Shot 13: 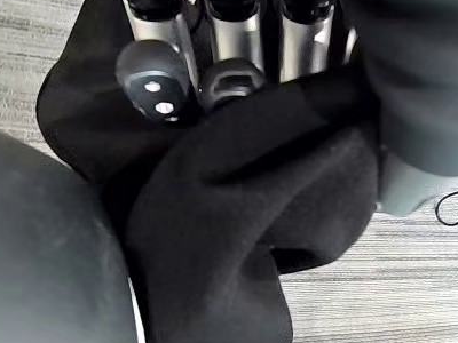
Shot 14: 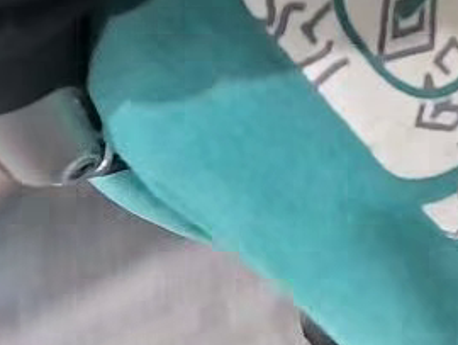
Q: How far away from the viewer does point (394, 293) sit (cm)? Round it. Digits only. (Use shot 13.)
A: 77
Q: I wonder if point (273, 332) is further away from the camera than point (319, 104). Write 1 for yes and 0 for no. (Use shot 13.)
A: 1
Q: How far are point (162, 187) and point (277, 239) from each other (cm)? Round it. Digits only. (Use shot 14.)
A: 2
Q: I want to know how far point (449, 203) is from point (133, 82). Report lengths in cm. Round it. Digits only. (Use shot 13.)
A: 93
